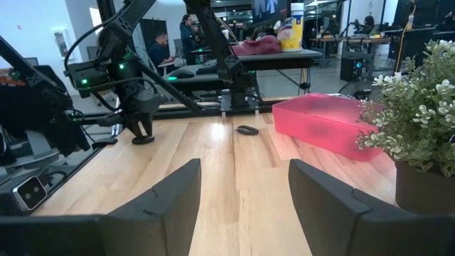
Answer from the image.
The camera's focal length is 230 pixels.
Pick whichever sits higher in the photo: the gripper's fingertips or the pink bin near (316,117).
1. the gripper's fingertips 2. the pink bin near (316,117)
2.
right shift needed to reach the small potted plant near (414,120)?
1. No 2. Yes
2.
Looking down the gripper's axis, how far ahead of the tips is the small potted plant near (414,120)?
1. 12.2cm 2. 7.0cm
1.
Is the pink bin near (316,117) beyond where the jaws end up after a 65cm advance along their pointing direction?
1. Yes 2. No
2.
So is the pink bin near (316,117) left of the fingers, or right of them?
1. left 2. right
2.
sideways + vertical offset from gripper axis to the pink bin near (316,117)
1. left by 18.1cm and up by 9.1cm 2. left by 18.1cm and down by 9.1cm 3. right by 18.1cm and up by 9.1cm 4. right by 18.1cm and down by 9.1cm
4.
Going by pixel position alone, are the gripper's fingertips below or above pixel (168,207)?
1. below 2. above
2.
